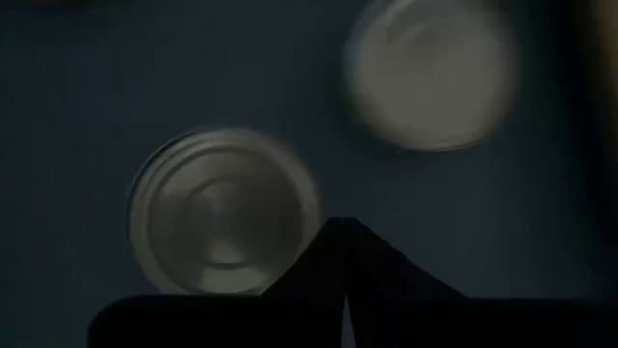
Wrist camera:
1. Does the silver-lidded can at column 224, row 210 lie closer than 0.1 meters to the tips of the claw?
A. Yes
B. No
A. Yes
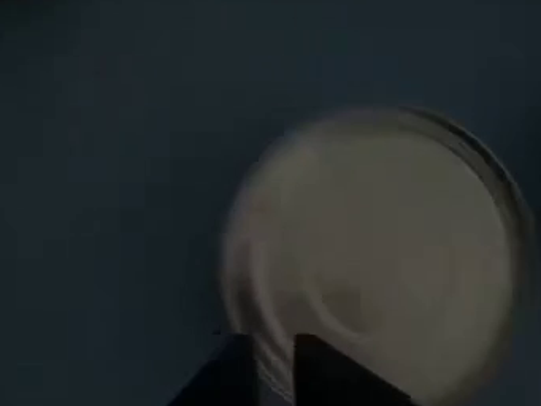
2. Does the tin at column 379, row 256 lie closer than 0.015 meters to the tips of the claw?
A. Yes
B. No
B. No
